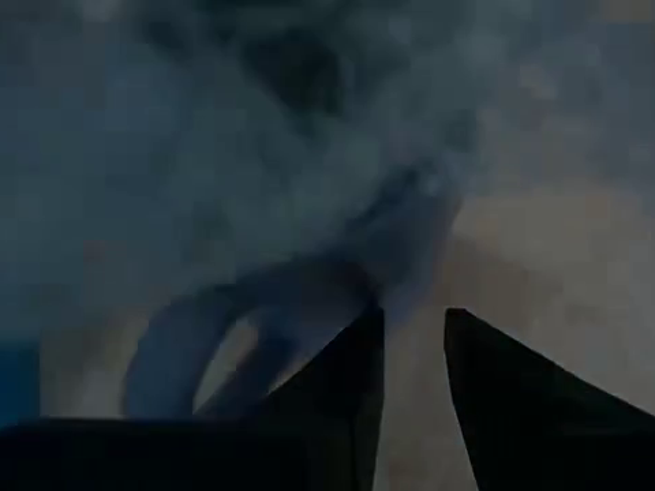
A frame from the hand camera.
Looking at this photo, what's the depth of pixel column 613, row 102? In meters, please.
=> 0.194 meters
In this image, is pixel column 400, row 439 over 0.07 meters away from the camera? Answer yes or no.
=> yes
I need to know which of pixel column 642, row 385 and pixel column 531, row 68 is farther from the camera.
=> pixel column 531, row 68
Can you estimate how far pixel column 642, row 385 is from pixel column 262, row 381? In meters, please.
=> 0.130 meters
